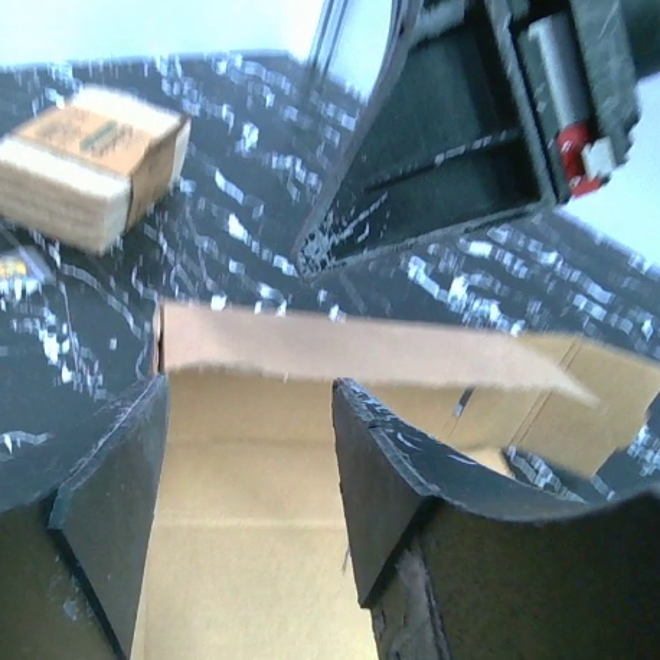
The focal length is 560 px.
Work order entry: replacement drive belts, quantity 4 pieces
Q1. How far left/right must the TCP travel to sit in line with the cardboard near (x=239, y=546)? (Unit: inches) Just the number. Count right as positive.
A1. -0.2

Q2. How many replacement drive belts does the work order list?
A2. The work order lists 4 pieces.

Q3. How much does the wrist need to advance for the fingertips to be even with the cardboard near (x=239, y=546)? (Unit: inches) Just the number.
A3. 0.4

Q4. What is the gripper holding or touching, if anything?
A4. The gripper isn't holding anything between its jaws, and I can't tell whether it is touching the box.

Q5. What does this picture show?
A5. A robot gripper's dark jaws are over an open cardboard box on a black surface with white marks, with a pale wrapped bundle and another dark mechanical part nearby.

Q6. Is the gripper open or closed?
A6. The gripper is open.

